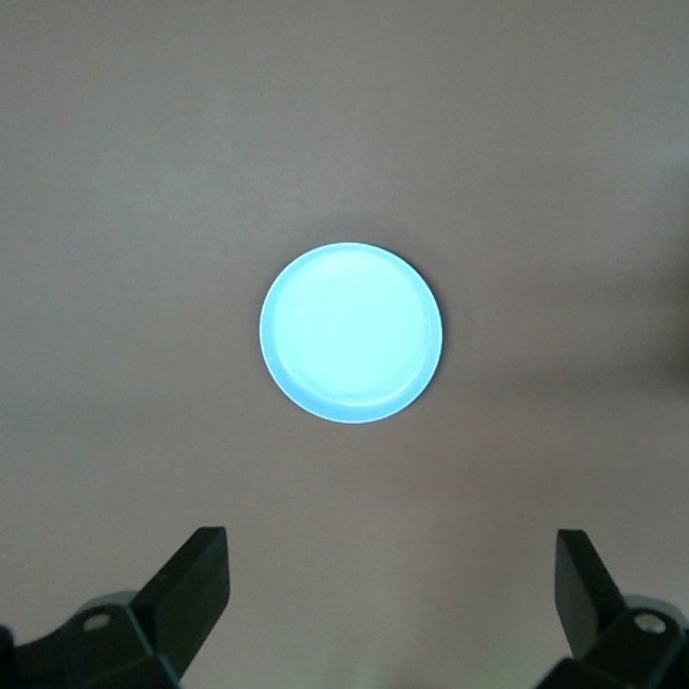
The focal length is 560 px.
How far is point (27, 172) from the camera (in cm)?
55.9
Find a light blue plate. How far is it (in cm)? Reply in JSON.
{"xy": [350, 322], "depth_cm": 57.6}
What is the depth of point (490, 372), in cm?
58.8
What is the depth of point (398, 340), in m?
0.578
